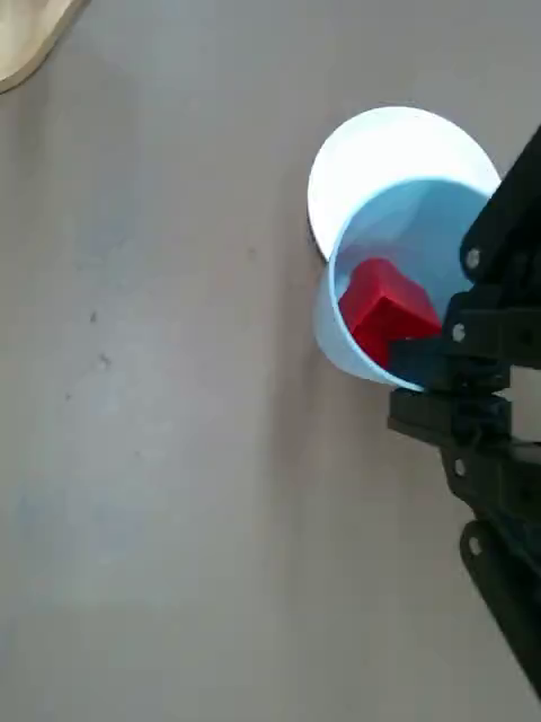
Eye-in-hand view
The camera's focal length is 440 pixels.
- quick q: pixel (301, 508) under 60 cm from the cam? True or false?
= true
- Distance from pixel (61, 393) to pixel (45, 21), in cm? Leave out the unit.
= 29.7
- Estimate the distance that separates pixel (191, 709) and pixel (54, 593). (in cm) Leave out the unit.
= 13.0
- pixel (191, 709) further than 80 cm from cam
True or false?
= false
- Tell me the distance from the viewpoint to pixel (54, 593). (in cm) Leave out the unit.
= 30.9
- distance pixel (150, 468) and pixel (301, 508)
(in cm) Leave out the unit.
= 12.1
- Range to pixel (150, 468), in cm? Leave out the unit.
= 32.9
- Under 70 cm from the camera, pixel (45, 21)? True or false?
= true
